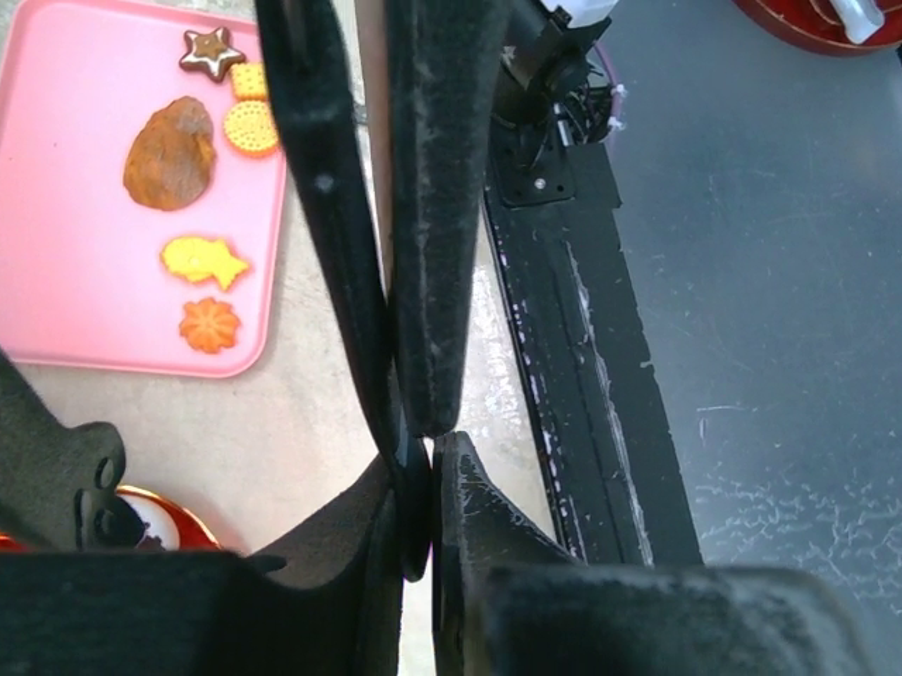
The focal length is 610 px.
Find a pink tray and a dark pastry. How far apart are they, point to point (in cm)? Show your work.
Pink tray: pixel (62, 285), depth ≈ 44.9 cm
Dark pastry: pixel (212, 55), depth ≈ 49.9 cm
Gap across the image ≈ 21.6 cm
Depth gap = 49.9 − 44.9 = 5.0 cm
Total distance = √(gap across the image² + depth gap²) = √(21.6² + 5.0²) = 22.2 cm
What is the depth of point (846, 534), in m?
0.537
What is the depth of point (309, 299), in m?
0.487
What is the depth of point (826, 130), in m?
0.629
